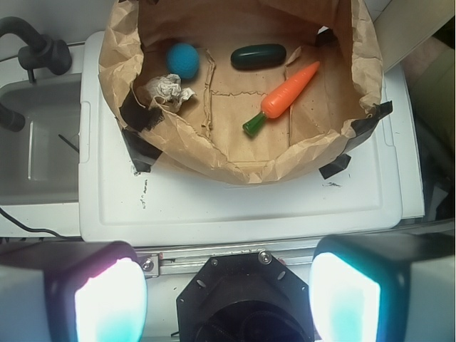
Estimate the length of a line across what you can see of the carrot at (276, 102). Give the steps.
Physical size ≈ 12.1 cm
Opposite edges: (244, 130), (317, 69)
Apparent size = √((317 - 244)² + (130 - 69)²) = 95 px
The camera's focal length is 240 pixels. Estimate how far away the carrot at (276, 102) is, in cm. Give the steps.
Distance = focal length × physical size / apparent size = 240 × 12.1 / 95 = 30.6 cm
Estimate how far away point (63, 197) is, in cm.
34.3
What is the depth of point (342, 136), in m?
0.176
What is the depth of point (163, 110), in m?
0.186
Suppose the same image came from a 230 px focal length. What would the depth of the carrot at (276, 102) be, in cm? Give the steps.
Distance = focal length × physical size / apparent size = 230 × 12.1 / 95 = 29.3 cm
